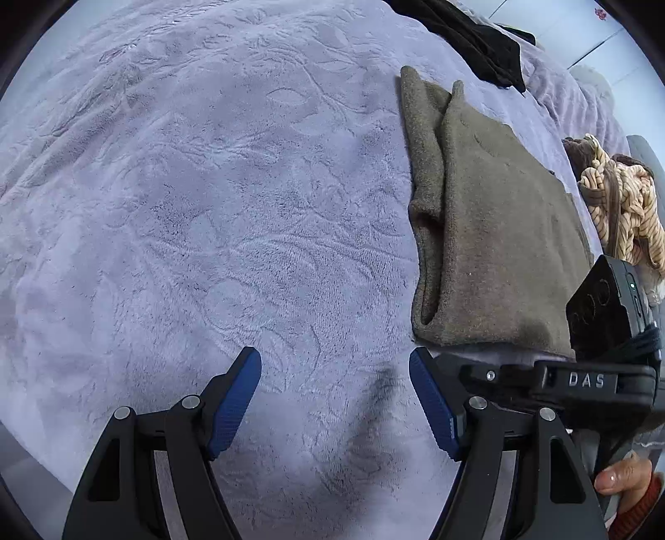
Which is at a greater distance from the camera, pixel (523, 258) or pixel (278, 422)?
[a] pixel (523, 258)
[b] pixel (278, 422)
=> a
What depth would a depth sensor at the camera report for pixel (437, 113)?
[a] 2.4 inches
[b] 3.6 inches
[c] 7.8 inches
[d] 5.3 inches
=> c
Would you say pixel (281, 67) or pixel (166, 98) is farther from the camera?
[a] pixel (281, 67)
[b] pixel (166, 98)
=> a
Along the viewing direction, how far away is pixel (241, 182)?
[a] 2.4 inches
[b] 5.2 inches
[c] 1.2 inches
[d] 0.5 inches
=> b
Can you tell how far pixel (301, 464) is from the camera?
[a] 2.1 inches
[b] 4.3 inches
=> b
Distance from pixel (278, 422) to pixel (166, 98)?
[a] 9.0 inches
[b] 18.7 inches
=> a
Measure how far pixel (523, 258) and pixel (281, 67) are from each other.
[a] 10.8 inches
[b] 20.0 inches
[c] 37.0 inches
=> a
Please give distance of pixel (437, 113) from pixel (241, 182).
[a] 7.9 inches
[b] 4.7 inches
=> a
